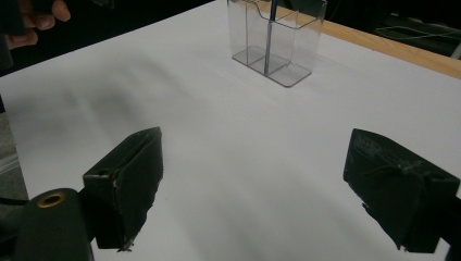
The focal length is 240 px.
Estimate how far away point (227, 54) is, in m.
0.409
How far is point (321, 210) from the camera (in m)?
0.211
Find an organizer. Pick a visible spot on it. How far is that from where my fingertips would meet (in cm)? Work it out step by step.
Where the fingertips would meet: pixel (248, 144), depth ≈ 11.2 cm
Organizer: pixel (274, 45), depth ≈ 30.9 cm
Forward = object depth − fingertip depth = 30.9 − 11.2 = 19.7 cm
Right of the fingertips ≈ 4.9 cm
Down from the fingertips ≈ -11.8 cm
Total distance = √(forward² + right² + down²) = √(19.7² + 4.9² + (-11.8)²) = 23.5 cm
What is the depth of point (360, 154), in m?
0.081
